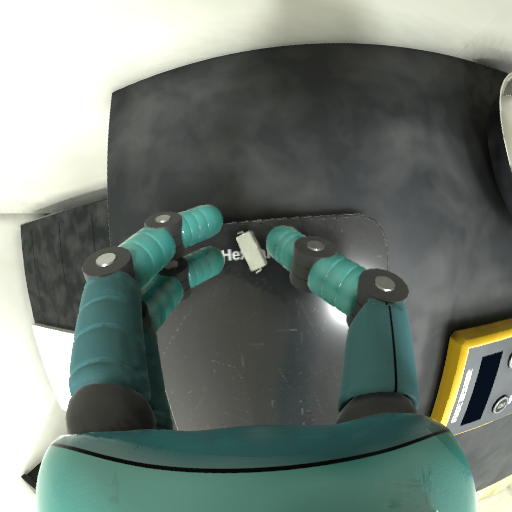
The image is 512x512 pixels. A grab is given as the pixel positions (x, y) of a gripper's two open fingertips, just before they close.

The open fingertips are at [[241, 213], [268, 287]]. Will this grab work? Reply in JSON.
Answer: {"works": true}

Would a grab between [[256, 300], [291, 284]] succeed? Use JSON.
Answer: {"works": false, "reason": "misses"}

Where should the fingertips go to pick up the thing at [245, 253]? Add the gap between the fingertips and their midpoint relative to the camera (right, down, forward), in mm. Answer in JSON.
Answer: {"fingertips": [[230, 262], [277, 239]], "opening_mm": 32, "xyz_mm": [-2, -3, 155]}

